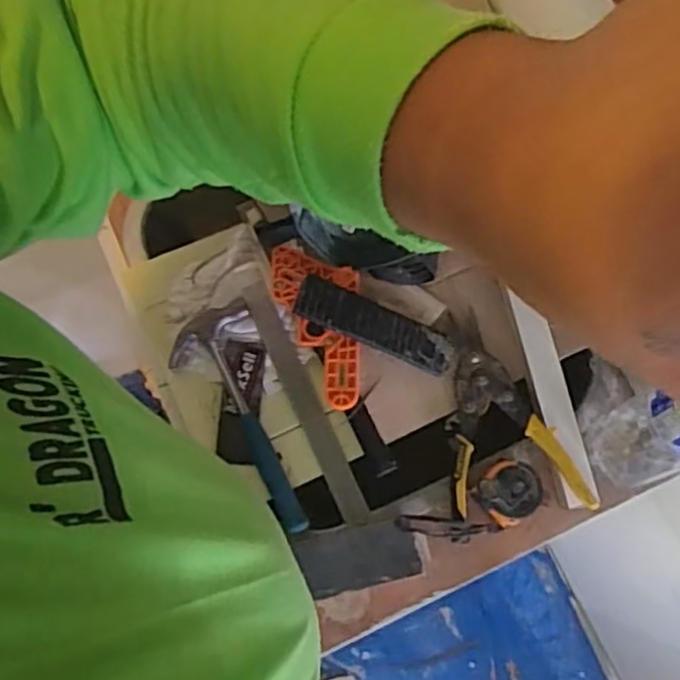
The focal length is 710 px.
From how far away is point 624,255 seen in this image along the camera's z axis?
0.417 feet

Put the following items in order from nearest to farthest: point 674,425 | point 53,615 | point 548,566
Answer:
point 53,615
point 674,425
point 548,566

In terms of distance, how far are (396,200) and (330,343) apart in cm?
54.2

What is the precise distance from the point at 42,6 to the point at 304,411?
0.529 meters

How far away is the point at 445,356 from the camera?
2.456 feet

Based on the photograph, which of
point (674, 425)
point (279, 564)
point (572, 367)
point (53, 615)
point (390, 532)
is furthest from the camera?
point (572, 367)

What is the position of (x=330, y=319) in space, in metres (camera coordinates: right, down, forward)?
(-0.010, -0.021, 0.723)

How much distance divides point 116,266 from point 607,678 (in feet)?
4.201

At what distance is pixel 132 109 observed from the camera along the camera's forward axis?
0.940 ft

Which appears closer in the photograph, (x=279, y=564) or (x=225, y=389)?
(x=279, y=564)

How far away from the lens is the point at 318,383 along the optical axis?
0.760 meters

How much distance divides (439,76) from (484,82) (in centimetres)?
1.4

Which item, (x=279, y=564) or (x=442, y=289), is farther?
(x=442, y=289)

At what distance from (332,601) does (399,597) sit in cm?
6.6

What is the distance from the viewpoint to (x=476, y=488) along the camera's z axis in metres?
0.713

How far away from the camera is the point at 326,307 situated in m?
0.726

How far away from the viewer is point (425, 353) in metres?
0.740

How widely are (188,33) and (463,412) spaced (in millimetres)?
563

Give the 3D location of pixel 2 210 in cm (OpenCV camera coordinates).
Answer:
(-13.2, -5.1, 27.9)

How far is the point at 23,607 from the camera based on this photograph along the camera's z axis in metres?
0.223

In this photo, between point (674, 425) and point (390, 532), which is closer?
point (674, 425)

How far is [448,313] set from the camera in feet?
2.524

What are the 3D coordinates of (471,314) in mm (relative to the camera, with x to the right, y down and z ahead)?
(144, -28, 778)
